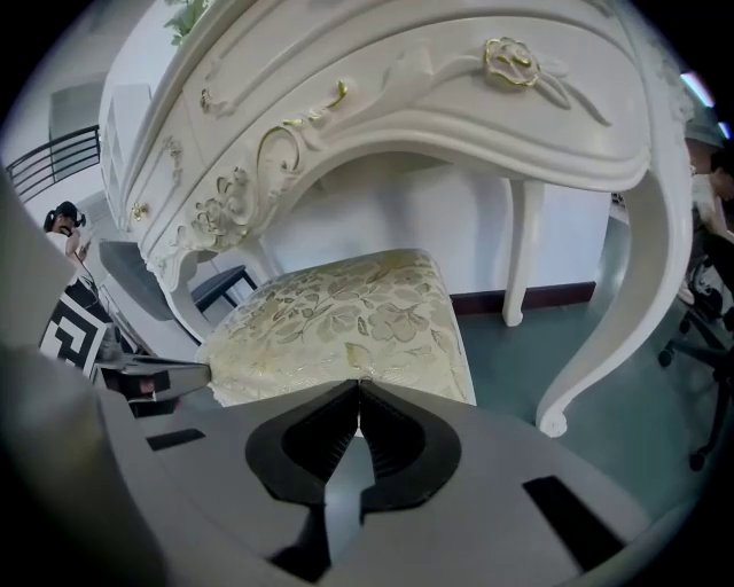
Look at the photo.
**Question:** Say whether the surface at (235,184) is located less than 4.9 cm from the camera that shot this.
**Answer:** No

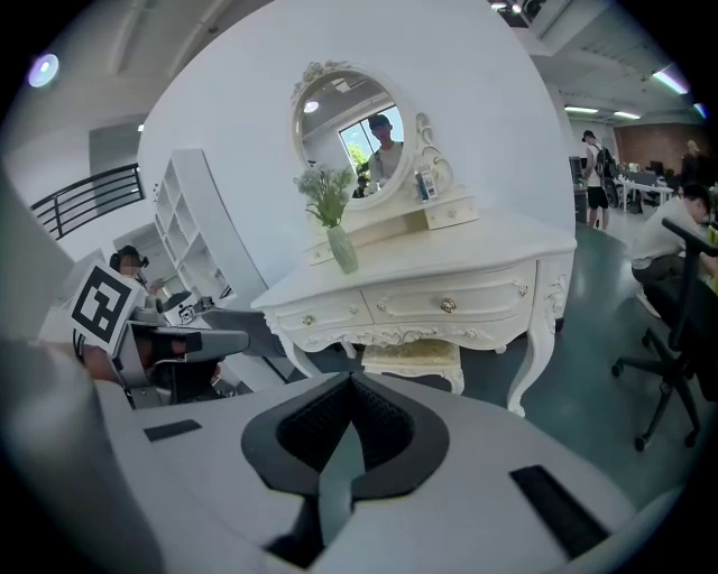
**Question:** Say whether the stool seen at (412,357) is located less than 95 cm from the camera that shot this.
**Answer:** Yes

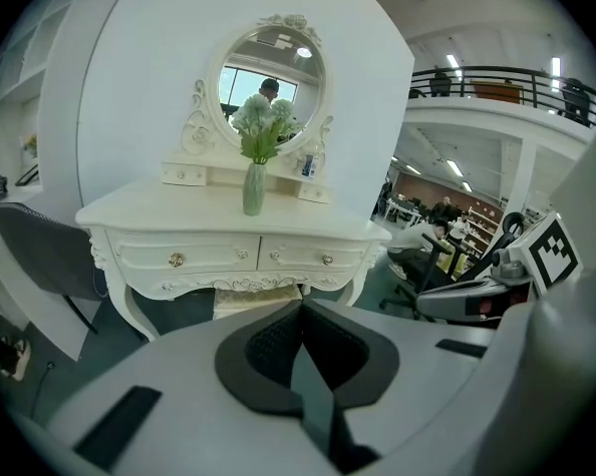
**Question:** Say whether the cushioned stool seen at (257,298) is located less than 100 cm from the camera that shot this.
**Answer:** Yes

